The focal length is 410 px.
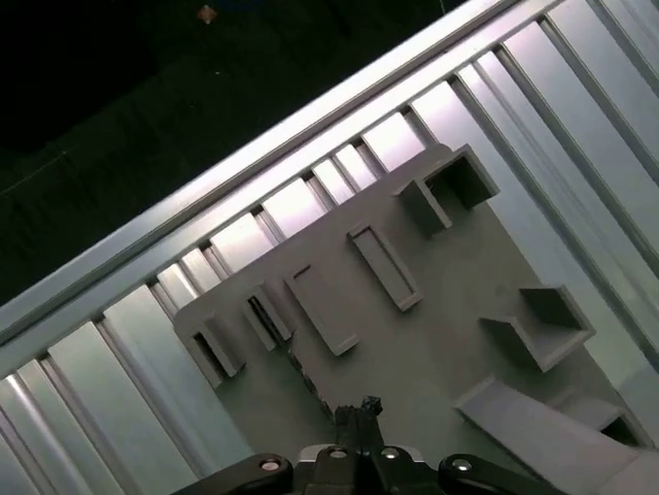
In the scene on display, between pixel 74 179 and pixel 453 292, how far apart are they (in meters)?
1.098

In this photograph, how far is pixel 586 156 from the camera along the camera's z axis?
10.81 inches

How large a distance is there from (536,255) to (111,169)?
1.071 meters

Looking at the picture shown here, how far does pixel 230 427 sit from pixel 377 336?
0.105 m

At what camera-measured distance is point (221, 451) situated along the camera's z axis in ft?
0.809

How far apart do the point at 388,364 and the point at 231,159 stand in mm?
162

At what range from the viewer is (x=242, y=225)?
0.258 metres

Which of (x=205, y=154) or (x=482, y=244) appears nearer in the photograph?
(x=482, y=244)

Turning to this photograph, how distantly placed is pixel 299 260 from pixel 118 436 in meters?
0.153

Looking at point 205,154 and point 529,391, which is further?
point 205,154

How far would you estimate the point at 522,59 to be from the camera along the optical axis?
10.94 inches

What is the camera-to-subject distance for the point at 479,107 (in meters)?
0.273

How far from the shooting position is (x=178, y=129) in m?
1.063

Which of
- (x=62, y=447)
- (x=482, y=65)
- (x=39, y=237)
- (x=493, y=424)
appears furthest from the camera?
(x=39, y=237)

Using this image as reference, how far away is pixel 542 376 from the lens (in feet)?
0.838

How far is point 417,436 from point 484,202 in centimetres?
15.3

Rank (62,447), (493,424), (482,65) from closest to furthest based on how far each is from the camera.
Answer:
(493,424), (62,447), (482,65)

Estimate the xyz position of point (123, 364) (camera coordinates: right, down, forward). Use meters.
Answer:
(-0.126, 0.069, 0.250)

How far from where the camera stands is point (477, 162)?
22.4cm

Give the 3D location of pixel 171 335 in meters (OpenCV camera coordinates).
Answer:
(-0.097, 0.051, 0.251)

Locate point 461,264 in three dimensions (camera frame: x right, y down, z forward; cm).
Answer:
(8.4, 0.7, 25.7)

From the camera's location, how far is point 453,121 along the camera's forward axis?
0.271 meters

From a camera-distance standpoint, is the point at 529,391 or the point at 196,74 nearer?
the point at 529,391
